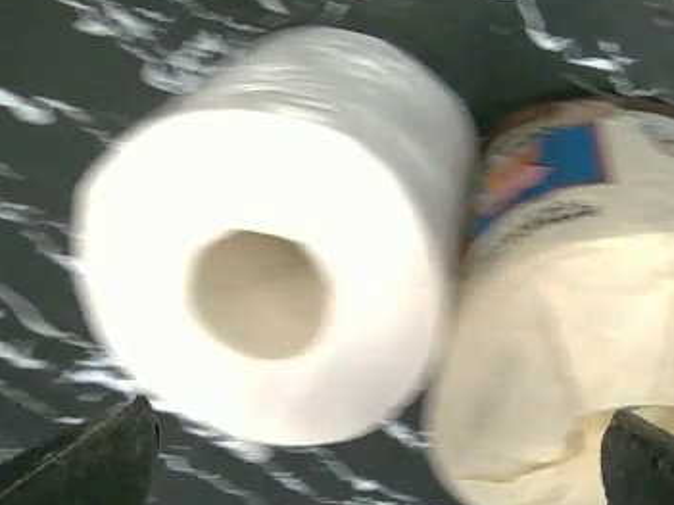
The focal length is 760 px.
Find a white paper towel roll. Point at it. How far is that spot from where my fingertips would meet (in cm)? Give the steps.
Where the fingertips would meet: pixel (373, 426), depth: about 14.9 cm
White paper towel roll: pixel (264, 229), depth: about 19.4 cm
Forward = object depth - fingertip depth = 19.4 - 14.9 = 4.5 cm
Right of the fingertips: about -2.9 cm
Down from the fingertips: about -4.5 cm
Distance = sqrt(forward^2 + right^2 + down^2) = sqrt(4.5^2 + (-2.9)^2 + (-4.5)^2) = 7.0 cm
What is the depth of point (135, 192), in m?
0.19
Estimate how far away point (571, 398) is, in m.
0.19
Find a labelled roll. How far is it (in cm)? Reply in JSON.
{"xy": [648, 277], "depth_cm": 16.9}
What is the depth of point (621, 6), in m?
0.24
